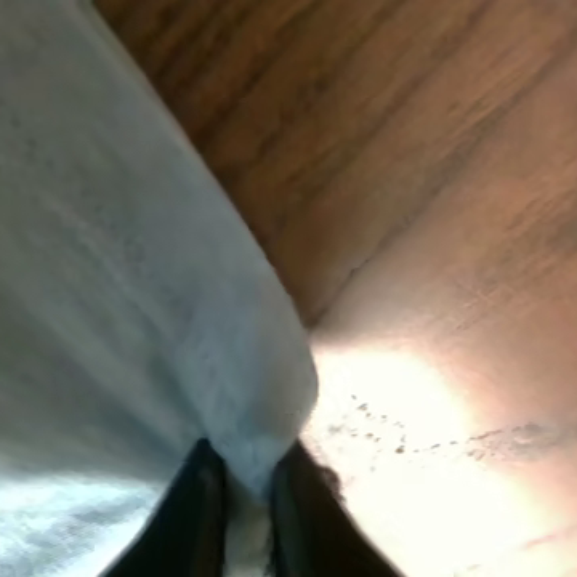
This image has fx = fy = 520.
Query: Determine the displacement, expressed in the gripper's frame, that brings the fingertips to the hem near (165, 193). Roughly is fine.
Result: left: 1 cm, up: 5 cm, forward: 1 cm
